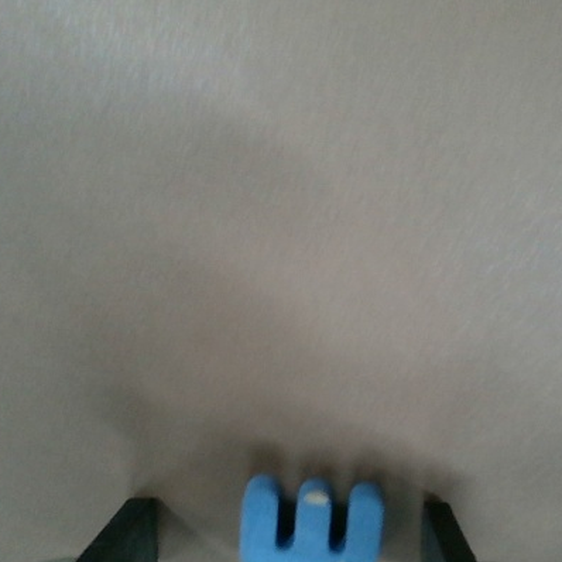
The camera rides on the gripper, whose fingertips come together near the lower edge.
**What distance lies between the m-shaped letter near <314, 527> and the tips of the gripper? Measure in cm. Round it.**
3 centimetres

